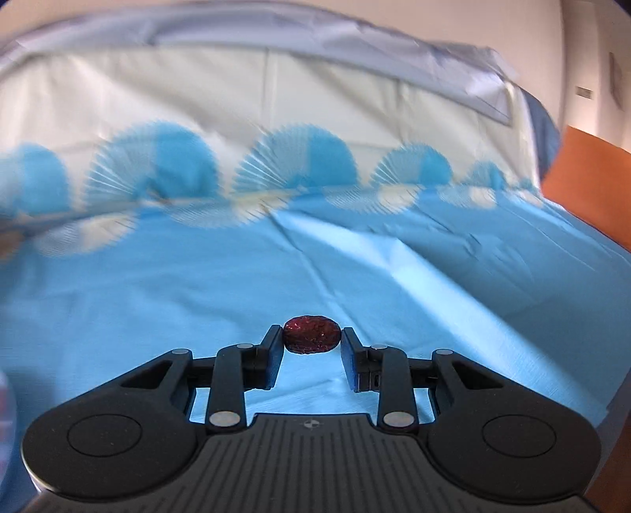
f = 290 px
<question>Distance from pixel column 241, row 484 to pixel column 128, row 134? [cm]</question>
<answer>57.6 centimetres</answer>
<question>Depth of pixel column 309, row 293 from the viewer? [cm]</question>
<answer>34.4 centimetres</answer>
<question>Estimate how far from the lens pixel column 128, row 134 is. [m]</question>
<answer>0.426 metres</answer>
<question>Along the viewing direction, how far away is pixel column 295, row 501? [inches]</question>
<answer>1.4 inches</answer>
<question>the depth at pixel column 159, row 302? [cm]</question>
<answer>30.8 centimetres</answer>
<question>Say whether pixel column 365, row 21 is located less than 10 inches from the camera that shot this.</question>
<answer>No</answer>
